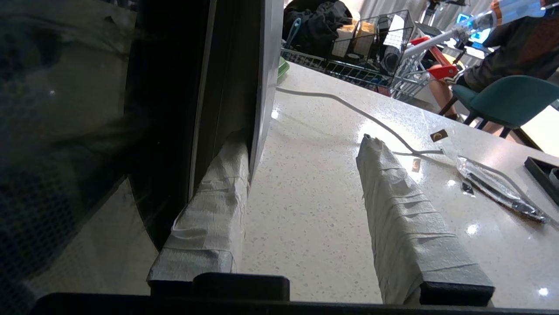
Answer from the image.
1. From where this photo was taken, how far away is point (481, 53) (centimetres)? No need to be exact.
189 centimetres
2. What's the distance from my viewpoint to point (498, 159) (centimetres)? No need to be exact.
59 centimetres
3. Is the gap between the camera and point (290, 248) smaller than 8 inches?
no
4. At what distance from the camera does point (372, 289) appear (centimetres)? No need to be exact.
28 centimetres
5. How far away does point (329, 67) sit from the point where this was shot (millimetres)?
1090 millimetres
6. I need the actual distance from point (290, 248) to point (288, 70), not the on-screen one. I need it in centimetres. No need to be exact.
45 centimetres
